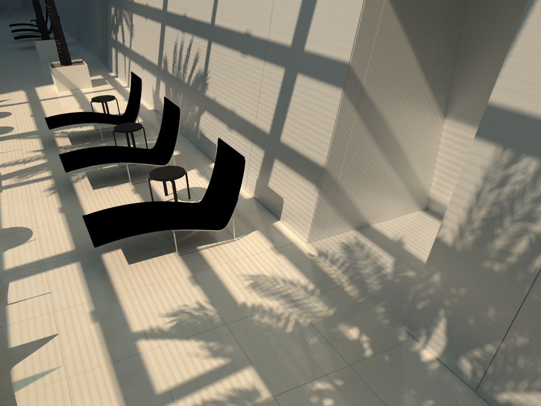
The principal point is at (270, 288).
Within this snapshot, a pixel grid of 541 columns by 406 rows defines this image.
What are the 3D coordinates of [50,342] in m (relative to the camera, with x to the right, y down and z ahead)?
(-2.30, 0.56, 4.82)

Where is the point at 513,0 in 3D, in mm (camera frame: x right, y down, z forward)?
(2619, -3098, 4958)

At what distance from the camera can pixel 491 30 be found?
17.4 feet

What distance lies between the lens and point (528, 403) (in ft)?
12.2

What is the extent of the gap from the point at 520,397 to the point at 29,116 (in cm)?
1252

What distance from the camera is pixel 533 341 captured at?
3.61 metres

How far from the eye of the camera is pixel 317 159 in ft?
19.3

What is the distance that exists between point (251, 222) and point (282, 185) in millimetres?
706

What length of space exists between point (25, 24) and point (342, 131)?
25.8 m

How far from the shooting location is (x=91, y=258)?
20.1 ft

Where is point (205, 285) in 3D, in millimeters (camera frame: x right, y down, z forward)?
(-790, -43, 5577)

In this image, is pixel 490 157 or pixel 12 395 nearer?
pixel 490 157

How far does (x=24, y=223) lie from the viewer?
22.9ft

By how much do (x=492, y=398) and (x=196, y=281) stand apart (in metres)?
3.44

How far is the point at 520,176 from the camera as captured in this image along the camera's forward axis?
3.57 m

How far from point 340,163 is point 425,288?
85.0 inches

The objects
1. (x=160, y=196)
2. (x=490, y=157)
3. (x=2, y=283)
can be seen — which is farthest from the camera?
(x=160, y=196)

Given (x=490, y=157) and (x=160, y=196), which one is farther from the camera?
(x=160, y=196)

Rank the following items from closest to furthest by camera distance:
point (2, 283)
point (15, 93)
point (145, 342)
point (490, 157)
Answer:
point (490, 157)
point (145, 342)
point (2, 283)
point (15, 93)

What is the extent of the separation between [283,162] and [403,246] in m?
2.07

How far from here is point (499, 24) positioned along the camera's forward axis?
5.18 metres

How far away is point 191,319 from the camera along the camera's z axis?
199 inches

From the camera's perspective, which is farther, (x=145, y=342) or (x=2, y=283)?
(x=2, y=283)
